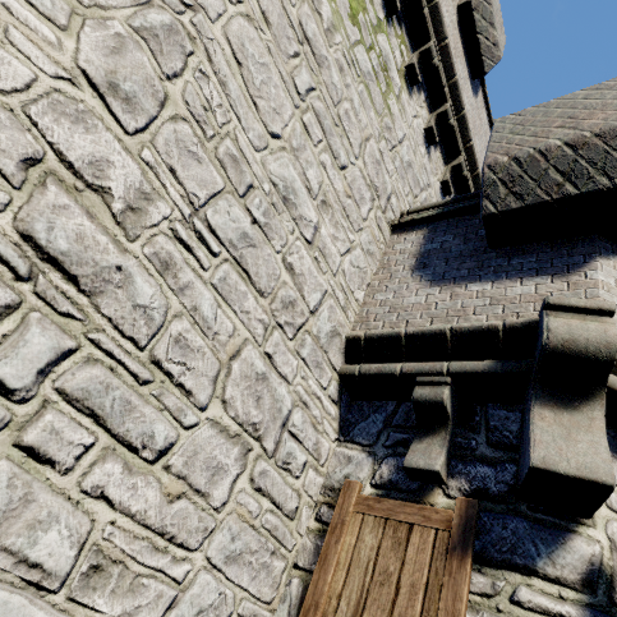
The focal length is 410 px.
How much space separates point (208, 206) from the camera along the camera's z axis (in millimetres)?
3056

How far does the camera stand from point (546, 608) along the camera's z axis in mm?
2426

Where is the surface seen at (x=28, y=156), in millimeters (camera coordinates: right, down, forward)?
(-1392, -746, 2117)

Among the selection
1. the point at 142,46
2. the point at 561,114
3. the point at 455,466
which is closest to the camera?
the point at 142,46

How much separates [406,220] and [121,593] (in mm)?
5008

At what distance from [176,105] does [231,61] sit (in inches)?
32.4

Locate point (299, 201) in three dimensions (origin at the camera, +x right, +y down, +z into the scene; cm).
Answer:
(-8, -101, 401)

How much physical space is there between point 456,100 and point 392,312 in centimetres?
544

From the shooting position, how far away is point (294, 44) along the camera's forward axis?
423 centimetres

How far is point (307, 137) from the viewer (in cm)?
424

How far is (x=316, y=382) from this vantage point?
3907 mm

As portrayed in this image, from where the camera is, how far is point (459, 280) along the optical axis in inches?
172

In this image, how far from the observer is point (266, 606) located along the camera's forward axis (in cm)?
303

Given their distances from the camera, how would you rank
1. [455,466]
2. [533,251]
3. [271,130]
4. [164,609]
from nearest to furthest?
[164,609], [455,466], [271,130], [533,251]

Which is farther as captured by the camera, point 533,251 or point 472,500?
point 533,251

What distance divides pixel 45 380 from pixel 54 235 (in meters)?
0.74

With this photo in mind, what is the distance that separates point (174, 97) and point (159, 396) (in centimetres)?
202

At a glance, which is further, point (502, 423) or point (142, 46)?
point (502, 423)

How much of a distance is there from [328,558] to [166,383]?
1.98 metres

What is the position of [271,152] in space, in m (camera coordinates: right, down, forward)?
(-0.32, -1.35, 3.73)

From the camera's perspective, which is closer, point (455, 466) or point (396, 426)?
point (455, 466)

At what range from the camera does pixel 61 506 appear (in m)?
1.99

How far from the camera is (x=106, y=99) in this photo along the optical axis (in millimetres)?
2509
